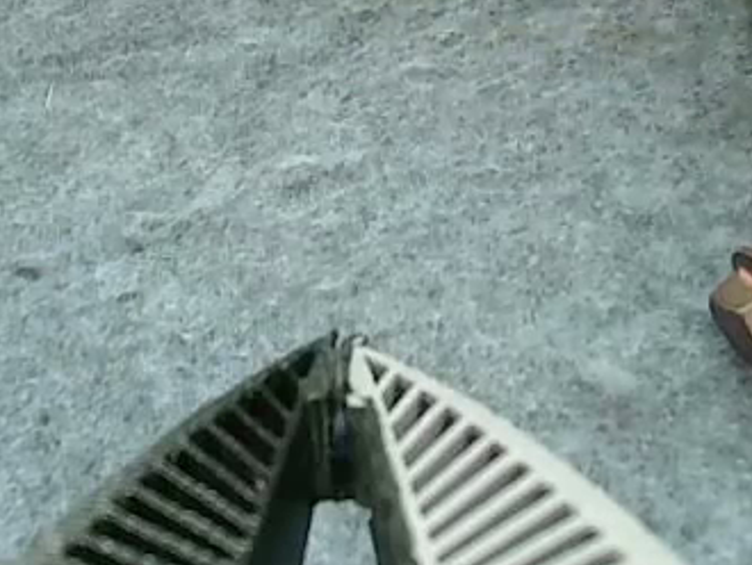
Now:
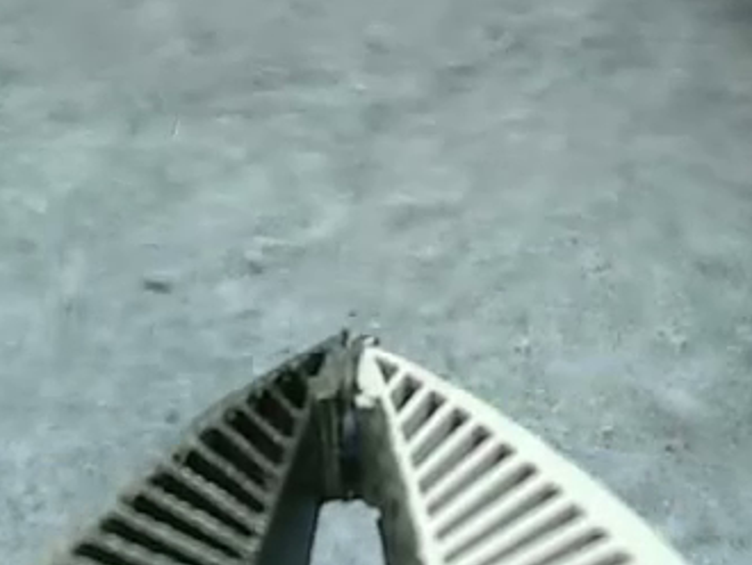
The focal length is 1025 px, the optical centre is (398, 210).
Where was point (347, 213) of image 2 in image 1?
[236, 179]
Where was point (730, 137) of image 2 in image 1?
[655, 79]
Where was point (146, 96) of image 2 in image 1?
[16, 62]
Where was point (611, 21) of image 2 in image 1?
out of view
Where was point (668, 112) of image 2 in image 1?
[588, 54]
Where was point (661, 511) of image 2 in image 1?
hidden
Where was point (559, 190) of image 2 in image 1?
[471, 145]
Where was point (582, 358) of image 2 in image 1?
[500, 330]
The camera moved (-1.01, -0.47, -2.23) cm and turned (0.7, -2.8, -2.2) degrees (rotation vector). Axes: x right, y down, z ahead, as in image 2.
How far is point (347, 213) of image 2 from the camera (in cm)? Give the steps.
In image 1: (236, 179)
Lens distortion: small
Corrected for the turn = (236, 179) rotated by (-0.7, 2.8, 2.2) degrees = (288, 186)
Parallax in x = 288 - 347 = -59 px
Pixels from centre = 288 - 398 = -110 px
Depth = (focal length · move right - pixels from centre · move ahead) / parallax = (1025 · (-1.01) - (-110) · (-2.23)) / (-59) = (-1035.25 - 245.3) / (-59) = -1280.55 / (-59) = 21.7 cm
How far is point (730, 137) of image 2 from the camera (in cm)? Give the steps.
In image 1: (655, 79)
Lens distortion: small
Corrected for the turn = (655, 79) rotated by (-0.7, 2.8, 2.2) degrees = (713, 101)
Parallax in y = 101 - 137 = -36 px
Pixels from centre = 101 - 210 = -109 px
Depth = (focal length · move down - pixels from centre · move ahead) / parallax = (1025 · (-0.47) - (-109) · (-2.23)) / (-36) = (-481.75 - 243.07) / (-36) = -724.82 / (-36) = 20.1 cm
